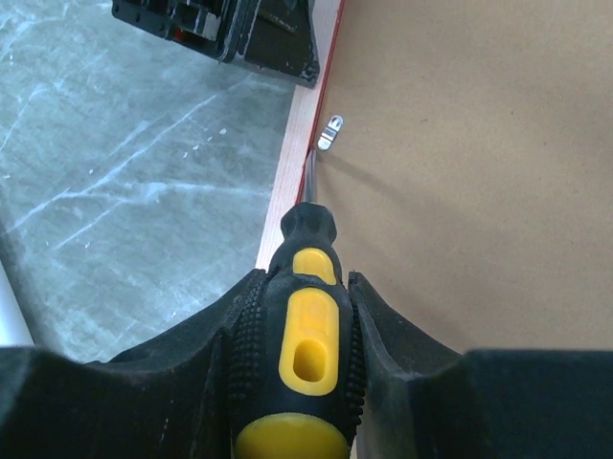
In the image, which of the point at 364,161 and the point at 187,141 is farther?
the point at 187,141

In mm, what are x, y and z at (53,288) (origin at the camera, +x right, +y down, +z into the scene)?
(-172, 40, 287)

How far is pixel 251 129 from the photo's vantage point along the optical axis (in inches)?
10.63

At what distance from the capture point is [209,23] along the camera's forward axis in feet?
0.556

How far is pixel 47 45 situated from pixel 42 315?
186mm

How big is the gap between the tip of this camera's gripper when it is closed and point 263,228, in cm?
12.2

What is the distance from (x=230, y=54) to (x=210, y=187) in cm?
11.2

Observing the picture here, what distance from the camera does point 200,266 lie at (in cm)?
27.3

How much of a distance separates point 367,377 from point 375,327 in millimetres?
59

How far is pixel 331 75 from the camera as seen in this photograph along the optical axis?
0.827ft

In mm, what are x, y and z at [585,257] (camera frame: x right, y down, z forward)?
(160, 16, 230)

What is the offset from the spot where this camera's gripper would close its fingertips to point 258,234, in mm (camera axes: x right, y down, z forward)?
(-31, -15, 119)

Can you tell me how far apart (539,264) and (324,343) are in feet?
0.648

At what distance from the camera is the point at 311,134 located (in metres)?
0.247

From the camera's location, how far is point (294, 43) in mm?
209

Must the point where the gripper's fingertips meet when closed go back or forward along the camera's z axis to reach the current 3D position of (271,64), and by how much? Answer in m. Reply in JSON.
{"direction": "forward", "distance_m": 0.049}

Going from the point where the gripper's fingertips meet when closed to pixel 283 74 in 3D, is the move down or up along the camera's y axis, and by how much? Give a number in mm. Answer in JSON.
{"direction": "up", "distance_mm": 97}

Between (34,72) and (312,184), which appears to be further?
(34,72)

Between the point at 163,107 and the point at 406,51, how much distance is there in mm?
161

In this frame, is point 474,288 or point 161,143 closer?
point 474,288

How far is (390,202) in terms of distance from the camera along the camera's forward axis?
0.246m

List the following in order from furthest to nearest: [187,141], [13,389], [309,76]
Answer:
1. [187,141]
2. [309,76]
3. [13,389]

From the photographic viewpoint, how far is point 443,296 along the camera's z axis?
9.47 inches

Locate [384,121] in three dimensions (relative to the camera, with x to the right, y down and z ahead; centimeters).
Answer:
(4.7, -6.5, 24.7)

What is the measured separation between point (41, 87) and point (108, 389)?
1.073ft

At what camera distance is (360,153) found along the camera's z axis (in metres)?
0.249

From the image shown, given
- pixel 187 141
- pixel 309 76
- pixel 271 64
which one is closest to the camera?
pixel 271 64
